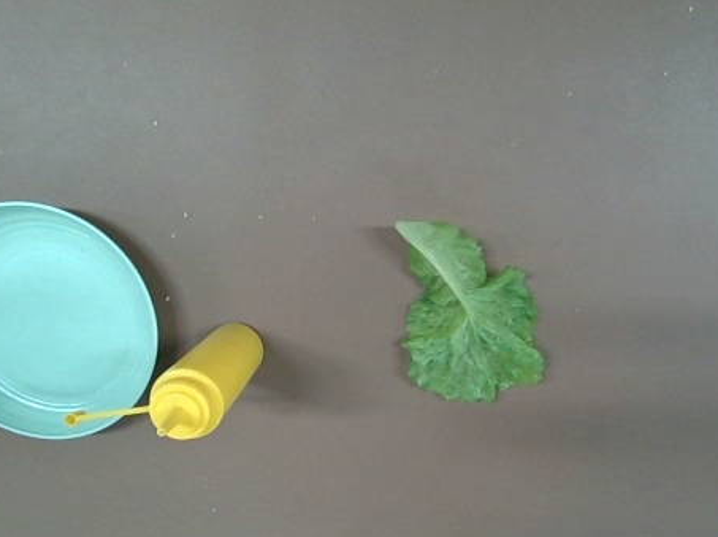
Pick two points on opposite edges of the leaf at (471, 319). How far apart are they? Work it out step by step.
True size ~ 14.0 cm
Edge pixels: (467, 234), (476, 400)
Apparent size = sqrt((476 - 467)**2 + (400 - 234)**2) = 166 px
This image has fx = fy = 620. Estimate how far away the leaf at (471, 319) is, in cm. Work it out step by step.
Distance from the camera = focal length * true size / apparent size = 620 * 14.0 / 166 = 52.3 cm
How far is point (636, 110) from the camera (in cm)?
46.6
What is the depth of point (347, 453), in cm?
54.8
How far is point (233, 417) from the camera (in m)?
0.542
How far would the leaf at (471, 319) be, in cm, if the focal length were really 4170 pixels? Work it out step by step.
Distance from the camera = focal length * true size / apparent size = 4170 * 14.0 / 166 = 351.7 cm
